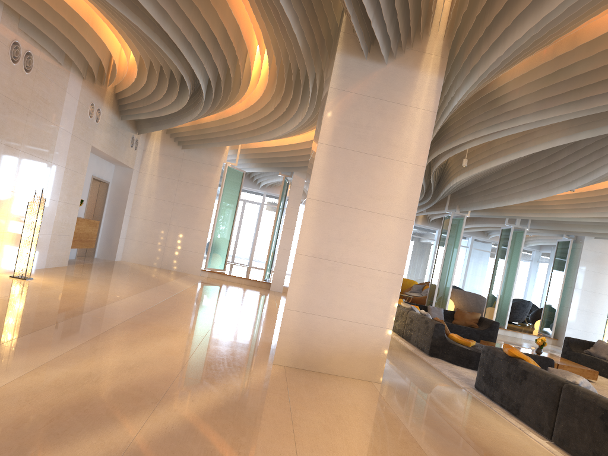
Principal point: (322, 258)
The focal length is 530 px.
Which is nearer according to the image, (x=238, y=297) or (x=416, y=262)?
(x=238, y=297)

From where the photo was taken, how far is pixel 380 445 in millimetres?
3886

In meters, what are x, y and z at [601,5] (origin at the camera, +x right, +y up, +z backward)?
(2.38, 2.15, -4.49)

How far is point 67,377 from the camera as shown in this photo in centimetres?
397

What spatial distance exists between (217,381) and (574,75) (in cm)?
492

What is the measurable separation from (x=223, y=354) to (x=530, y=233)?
15588mm

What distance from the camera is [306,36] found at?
5765 mm

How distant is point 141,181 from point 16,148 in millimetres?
7176

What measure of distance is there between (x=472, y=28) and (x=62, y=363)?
5164 mm

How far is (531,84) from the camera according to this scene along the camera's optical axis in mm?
6470

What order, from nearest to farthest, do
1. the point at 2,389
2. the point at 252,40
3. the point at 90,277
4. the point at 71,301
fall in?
1. the point at 2,389
2. the point at 71,301
3. the point at 252,40
4. the point at 90,277

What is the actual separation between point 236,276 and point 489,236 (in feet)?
41.4

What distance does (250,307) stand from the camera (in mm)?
10399

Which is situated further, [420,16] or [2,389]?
[420,16]

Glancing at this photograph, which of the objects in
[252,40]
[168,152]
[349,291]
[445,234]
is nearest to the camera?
[349,291]

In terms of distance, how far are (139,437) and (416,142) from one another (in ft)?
13.9

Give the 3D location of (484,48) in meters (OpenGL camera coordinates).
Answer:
(1.62, 2.09, -5.26)

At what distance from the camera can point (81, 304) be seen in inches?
276

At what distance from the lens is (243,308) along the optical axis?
1009cm

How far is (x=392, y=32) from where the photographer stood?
5.41 metres

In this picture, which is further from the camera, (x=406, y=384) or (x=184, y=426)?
(x=406, y=384)

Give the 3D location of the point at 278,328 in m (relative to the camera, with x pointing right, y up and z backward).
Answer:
(-0.50, -0.81, -6.11)

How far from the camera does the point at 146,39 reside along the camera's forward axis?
7272 mm
